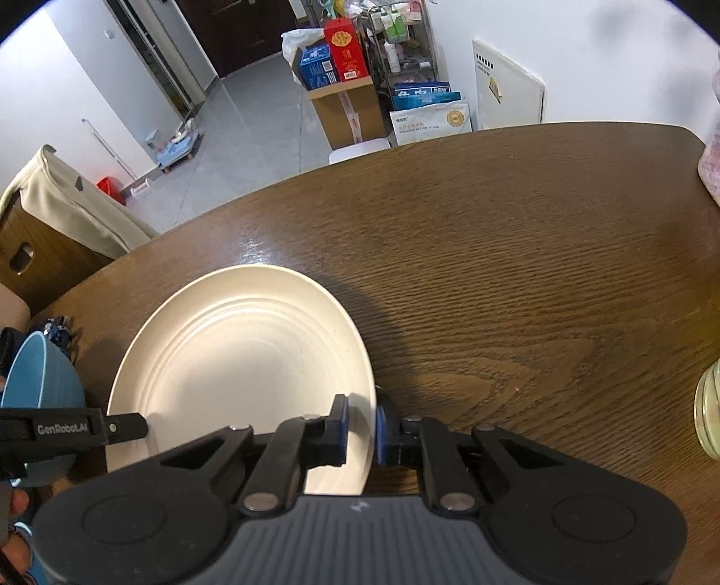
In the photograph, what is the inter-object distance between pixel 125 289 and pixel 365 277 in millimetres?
265

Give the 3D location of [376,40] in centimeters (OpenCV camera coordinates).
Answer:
(6.4, -126.5, 108.6)

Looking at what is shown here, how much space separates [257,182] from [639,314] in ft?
5.800

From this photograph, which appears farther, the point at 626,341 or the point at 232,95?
the point at 232,95

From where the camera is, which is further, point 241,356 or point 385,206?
point 385,206

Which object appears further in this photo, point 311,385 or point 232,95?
point 232,95

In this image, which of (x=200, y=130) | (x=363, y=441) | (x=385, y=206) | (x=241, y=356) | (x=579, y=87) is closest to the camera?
(x=363, y=441)

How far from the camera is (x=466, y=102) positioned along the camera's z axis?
3.231 ft

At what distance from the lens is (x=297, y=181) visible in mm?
279

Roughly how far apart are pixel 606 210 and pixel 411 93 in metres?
1.393

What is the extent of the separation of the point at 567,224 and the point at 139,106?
2.943 meters

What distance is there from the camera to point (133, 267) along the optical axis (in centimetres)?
30.2

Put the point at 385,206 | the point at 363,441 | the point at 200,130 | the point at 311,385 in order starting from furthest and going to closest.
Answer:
1. the point at 200,130
2. the point at 385,206
3. the point at 311,385
4. the point at 363,441

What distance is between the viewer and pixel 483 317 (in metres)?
0.179

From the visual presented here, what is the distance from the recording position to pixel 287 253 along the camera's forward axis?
239mm

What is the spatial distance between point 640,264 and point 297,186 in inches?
11.00

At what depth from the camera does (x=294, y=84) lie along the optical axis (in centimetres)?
221.9

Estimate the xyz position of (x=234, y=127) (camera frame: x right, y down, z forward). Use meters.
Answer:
(-0.968, -1.503, 2.083)

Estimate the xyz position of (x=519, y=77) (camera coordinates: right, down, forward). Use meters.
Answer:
(0.397, -0.627, 0.603)

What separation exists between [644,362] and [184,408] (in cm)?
27.6

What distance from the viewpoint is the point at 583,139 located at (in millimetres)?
223

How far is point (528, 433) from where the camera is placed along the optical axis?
146mm

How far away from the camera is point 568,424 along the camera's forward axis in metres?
0.141
